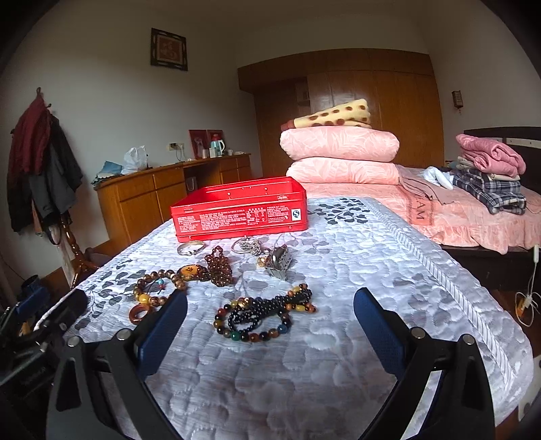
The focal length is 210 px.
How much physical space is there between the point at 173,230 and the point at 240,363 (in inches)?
14.86

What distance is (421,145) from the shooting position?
8.447 feet

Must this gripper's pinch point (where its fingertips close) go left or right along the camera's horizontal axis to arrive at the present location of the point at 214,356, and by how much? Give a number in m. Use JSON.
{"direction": "left", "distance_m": 0.043}

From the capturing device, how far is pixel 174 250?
33.6cm

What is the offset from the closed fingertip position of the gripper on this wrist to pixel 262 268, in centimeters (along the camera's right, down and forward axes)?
(-1.2, 1.1, 13.0)

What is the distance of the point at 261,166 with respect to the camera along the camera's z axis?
4.358 m

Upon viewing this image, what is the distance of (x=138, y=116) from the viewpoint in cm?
168.7

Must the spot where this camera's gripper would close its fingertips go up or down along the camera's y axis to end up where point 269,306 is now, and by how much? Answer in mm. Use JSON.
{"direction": "down", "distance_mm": 30}

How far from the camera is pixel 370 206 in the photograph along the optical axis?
455 mm

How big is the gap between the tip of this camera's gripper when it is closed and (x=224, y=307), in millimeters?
81

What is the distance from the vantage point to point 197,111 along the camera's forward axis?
253.1 cm

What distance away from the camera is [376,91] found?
255.0 cm

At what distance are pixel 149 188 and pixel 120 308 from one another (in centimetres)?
166.5

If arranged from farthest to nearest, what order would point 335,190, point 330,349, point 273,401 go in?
point 335,190, point 330,349, point 273,401

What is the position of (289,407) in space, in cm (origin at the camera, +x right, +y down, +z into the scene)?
(1.1, 10.4, 8.9)

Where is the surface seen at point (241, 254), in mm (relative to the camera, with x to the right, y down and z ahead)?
(-43, 35, 298)

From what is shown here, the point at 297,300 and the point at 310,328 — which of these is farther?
the point at 297,300

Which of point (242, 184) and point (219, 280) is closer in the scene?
point (219, 280)

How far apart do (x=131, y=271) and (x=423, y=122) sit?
3.944 meters

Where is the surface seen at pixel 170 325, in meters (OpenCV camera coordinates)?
(-0.047, 0.045, 0.083)

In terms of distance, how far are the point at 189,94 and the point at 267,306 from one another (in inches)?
124.26

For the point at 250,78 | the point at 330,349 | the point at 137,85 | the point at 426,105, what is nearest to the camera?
the point at 330,349

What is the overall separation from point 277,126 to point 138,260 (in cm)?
421.6

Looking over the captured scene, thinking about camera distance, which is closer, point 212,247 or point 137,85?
point 212,247

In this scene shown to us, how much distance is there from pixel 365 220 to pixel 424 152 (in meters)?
3.501

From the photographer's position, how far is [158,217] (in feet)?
5.414

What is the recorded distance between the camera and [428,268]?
19.7 cm
